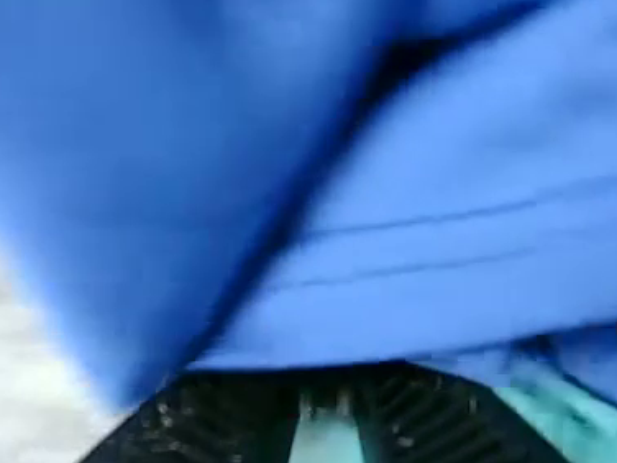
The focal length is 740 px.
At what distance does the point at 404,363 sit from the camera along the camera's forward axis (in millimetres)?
111

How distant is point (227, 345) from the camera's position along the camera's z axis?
115 mm

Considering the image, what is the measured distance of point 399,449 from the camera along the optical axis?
0.09m

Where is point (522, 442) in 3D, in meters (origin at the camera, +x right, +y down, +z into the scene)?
(0.026, 0.026, 0.092)

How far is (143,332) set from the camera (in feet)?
0.37

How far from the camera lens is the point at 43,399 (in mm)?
128

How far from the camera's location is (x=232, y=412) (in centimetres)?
10.3

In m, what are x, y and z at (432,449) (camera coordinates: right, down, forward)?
(0.015, 0.027, 0.092)

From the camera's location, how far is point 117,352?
4.49 inches

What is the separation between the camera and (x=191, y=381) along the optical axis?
0.359 feet

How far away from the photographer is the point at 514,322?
0.355 ft
